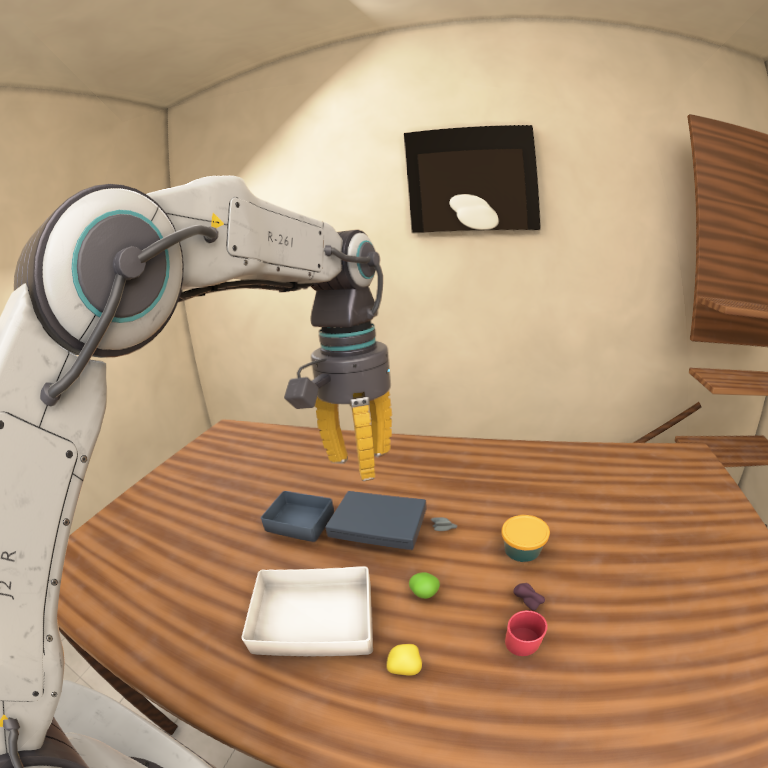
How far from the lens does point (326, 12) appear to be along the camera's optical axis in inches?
45.69

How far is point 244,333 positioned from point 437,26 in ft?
6.706

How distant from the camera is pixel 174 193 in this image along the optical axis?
0.608 ft

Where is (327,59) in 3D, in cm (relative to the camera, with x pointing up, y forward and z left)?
(169.5, 151.1, 29.5)

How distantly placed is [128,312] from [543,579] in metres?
0.714

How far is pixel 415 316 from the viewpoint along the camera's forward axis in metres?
1.909

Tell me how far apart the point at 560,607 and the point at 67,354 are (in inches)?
27.93

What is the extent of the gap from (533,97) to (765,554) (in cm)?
189.6

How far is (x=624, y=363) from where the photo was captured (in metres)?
1.672

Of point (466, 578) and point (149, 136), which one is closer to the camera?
point (466, 578)

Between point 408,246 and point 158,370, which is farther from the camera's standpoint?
point 158,370

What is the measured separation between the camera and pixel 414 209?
5.495 feet

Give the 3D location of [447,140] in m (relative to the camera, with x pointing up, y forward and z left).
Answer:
(1.109, 1.510, -0.289)

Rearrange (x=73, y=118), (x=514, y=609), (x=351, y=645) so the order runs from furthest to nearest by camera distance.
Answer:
(x=73, y=118) → (x=514, y=609) → (x=351, y=645)

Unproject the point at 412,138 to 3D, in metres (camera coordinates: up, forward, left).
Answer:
(1.140, 1.547, -0.132)

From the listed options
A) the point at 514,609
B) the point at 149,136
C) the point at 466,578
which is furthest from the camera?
the point at 149,136

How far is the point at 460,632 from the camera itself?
1.704ft

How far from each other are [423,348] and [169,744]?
1.863 meters

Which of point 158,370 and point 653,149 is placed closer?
point 653,149

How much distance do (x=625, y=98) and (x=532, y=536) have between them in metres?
1.907

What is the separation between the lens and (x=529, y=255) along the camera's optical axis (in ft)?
5.387

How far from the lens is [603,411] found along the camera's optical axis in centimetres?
178.8

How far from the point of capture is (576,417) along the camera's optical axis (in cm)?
184.4
